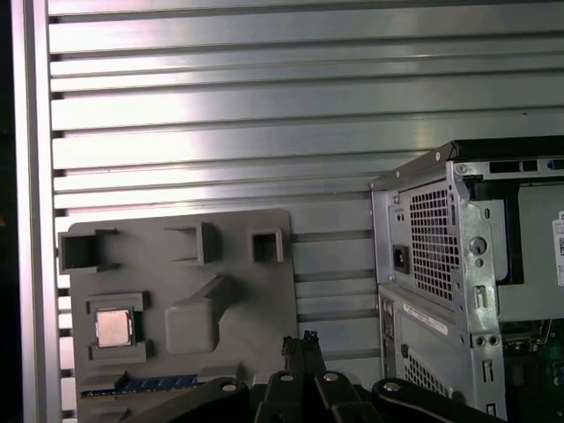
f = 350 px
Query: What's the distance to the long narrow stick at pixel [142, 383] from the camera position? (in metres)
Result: Seen from the camera, the long narrow stick at pixel [142, 383] lies at a depth of 0.329 metres.
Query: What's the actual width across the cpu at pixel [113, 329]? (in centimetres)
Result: The width across the cpu at pixel [113, 329] works out to 3.5 centimetres.
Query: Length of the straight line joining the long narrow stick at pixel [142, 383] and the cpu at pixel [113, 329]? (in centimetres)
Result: As the crow flies, the long narrow stick at pixel [142, 383] to the cpu at pixel [113, 329] is 5.9 centimetres.
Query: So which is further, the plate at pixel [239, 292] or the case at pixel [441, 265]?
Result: Between the plate at pixel [239, 292] and the case at pixel [441, 265], the greater distance from the camera belongs to the plate.
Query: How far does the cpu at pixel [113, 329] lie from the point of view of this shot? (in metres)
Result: The cpu at pixel [113, 329] is at a depth of 0.327 metres.
